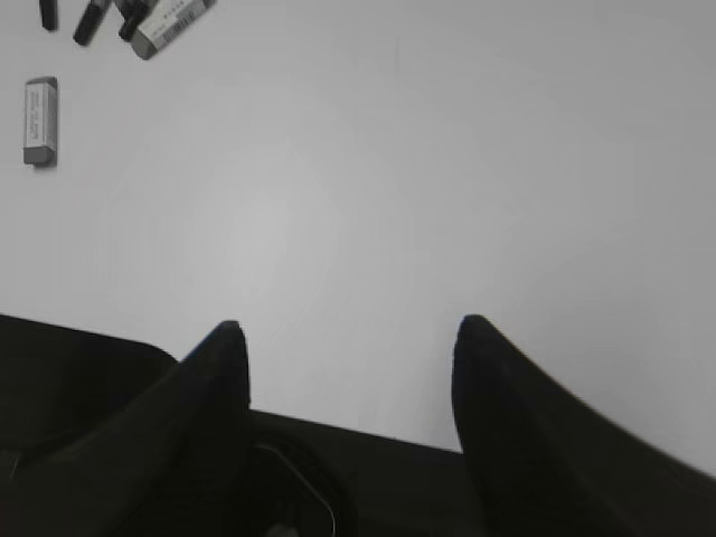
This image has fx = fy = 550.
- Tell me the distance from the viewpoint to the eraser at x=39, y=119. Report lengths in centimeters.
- 33.3 centimeters.
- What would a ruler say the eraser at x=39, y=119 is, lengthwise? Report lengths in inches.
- 2.2 inches.
